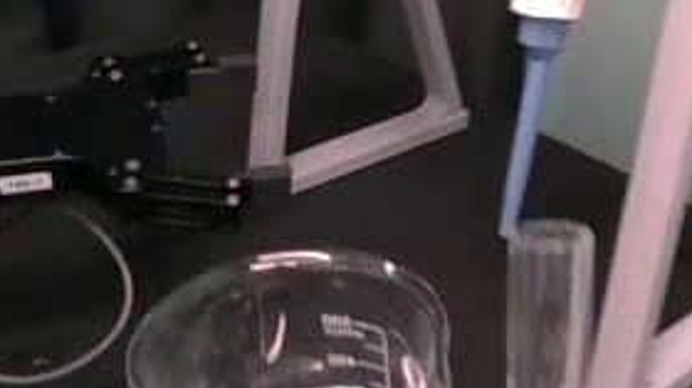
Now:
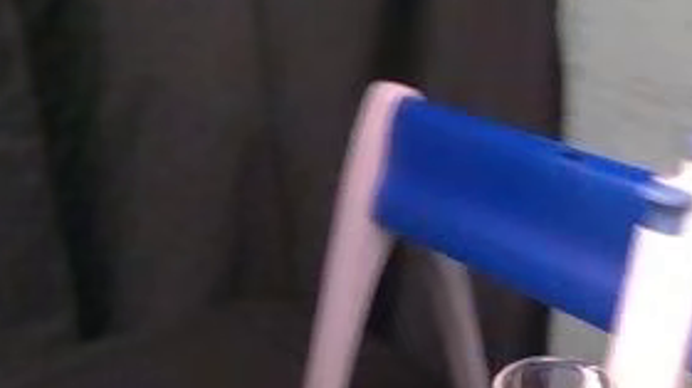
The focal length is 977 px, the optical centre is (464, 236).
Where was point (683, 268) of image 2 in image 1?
out of view
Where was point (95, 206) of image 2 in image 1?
out of view
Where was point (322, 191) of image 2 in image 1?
out of view
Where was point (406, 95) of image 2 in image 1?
out of view
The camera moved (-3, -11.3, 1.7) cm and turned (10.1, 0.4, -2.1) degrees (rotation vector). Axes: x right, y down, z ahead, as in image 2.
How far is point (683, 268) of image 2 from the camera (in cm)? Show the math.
In image 1: out of view, so can't triangulate
Depth ≈ 35.4 cm
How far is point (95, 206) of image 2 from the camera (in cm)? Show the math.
In image 1: out of view, so can't triangulate
Depth ≈ 80.0 cm
